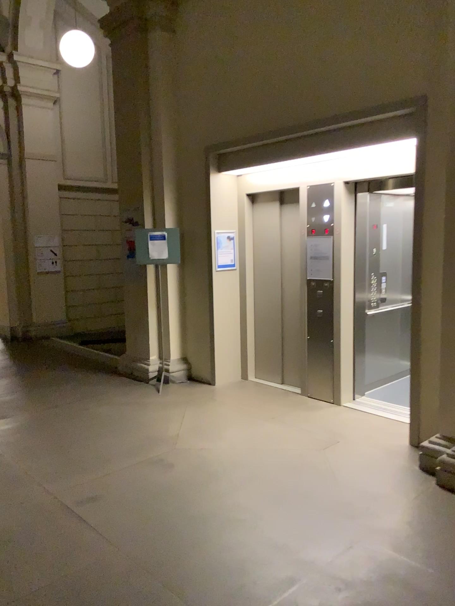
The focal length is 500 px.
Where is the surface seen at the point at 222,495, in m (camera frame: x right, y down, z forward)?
(-0.02, 1.29, 3.26)

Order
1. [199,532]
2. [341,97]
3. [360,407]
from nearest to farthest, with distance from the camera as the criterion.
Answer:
[199,532]
[341,97]
[360,407]

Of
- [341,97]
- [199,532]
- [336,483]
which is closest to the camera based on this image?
[199,532]

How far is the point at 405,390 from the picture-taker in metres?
4.95

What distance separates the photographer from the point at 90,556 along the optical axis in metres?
2.65

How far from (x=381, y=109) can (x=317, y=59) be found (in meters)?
0.82

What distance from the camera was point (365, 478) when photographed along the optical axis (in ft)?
11.3

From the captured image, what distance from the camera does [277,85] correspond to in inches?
184

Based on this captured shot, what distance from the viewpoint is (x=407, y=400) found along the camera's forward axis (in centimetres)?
405

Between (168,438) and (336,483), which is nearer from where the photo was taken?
(336,483)

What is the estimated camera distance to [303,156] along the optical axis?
4633 mm

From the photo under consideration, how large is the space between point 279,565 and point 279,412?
2.34m

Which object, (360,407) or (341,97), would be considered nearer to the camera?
(341,97)

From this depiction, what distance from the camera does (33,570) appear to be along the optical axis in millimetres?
2547

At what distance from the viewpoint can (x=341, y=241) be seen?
4938 mm

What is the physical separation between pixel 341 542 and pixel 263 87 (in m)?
3.93

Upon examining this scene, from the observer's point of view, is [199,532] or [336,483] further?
[336,483]

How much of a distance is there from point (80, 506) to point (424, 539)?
80.0 inches

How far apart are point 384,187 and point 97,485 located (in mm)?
3595

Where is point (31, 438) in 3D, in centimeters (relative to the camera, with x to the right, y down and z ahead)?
(-166, 120, 425)

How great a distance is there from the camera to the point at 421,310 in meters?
3.83

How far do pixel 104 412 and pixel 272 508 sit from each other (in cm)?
230

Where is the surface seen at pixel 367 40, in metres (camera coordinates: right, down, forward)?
(1.12, -2.04, 3.99)
